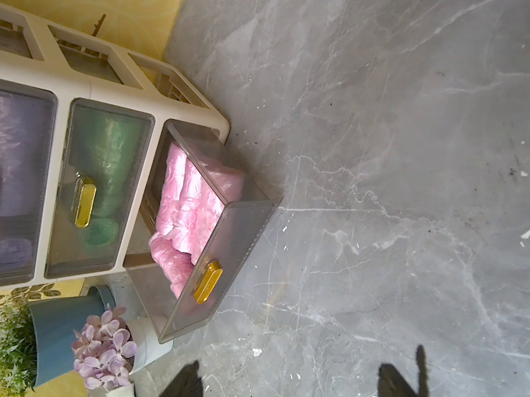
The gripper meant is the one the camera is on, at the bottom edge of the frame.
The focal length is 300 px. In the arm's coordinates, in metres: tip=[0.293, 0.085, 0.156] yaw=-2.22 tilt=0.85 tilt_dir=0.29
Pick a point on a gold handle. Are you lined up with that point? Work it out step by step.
Gold handle: pixel (211, 276)
Going straight down, the gripper lands at: (434, 290)
Gap right in the picture ≈ -0.181 m
Gap up in the picture ≈ -0.010 m (measured parallel to the ground, though from here the point appears above the landing spot)
Picture right, in the arm's axes = (cos(yaw), sin(yaw)) = (cos(-2.22), sin(-2.22)) = (-0.605, -0.797)
Picture up, in the arm's axes = (-sin(yaw), cos(yaw)) = (0.797, -0.605)
Move = gap right × picture right + gap up × picture up = -0.181 × (-0.605, -0.797) + (-0.010) × (0.797, -0.605) = (0.102, 0.150) m
New position = tip + move = (0.293, 0.085) + (0.102, 0.150) = (0.395, 0.235) m
Length of the move = √(0.102² + 0.150²) = 0.181 m
Lined up (within 0.02 m)? 0.181 ≥ 0.02, so no
